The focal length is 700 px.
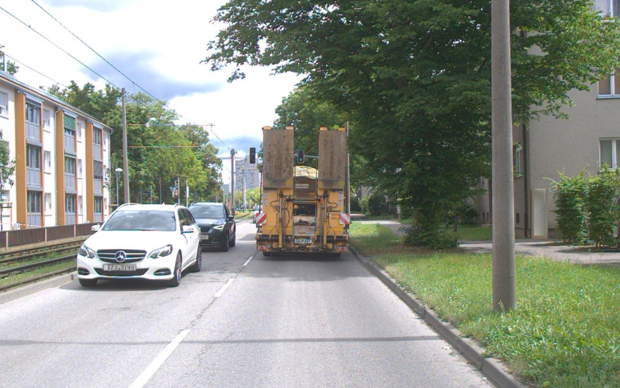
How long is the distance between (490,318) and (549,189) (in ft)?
61.4

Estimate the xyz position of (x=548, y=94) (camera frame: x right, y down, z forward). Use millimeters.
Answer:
(7092, -2816, 20921)

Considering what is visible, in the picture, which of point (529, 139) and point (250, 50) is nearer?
point (250, 50)

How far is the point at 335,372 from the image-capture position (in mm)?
6478

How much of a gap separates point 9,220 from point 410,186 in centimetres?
2810

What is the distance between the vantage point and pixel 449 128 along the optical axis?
20.1 meters

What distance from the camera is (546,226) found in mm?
25772

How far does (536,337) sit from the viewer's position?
6.53 metres

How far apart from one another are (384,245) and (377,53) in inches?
228

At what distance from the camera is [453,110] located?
19.2 meters

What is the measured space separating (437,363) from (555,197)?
1737 cm

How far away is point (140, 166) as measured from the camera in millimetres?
62805

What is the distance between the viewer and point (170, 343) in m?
7.84

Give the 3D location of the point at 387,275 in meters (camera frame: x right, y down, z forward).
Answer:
(1.58, 1.57, 14.25)

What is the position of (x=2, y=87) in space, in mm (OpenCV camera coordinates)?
(-17288, -5717, 39224)

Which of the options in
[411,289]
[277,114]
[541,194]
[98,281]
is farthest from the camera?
[277,114]

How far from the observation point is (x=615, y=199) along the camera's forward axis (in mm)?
20336

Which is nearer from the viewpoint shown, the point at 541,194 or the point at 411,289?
the point at 411,289

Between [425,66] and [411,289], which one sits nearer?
[411,289]

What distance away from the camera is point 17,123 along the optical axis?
41.0 metres

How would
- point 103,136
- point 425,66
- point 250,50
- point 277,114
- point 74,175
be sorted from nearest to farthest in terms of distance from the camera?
point 425,66
point 250,50
point 74,175
point 103,136
point 277,114

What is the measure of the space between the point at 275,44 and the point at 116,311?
11988mm

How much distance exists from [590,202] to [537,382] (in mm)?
15664
